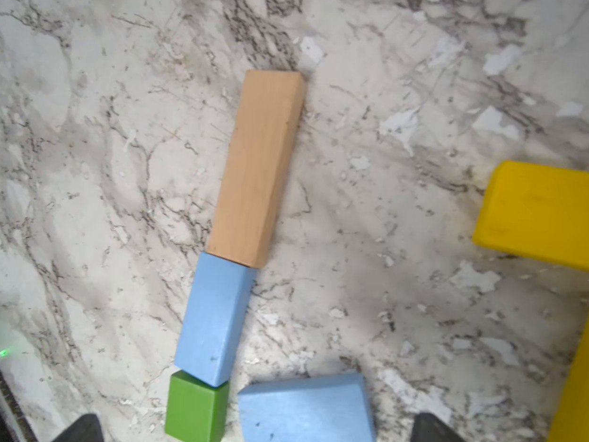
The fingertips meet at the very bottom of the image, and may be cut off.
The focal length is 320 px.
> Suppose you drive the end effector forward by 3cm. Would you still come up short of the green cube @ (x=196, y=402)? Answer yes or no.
Yes.
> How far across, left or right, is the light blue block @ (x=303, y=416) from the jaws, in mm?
Right: 25mm.
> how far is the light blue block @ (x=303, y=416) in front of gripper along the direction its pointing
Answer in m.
Approximately 0.036m.
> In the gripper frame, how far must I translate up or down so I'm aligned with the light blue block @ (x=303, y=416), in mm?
Down: 38mm.
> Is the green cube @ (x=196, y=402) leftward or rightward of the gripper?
Left.
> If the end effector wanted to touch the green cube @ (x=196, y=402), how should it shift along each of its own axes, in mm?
Left: 28mm, down: 52mm and forward: 54mm.
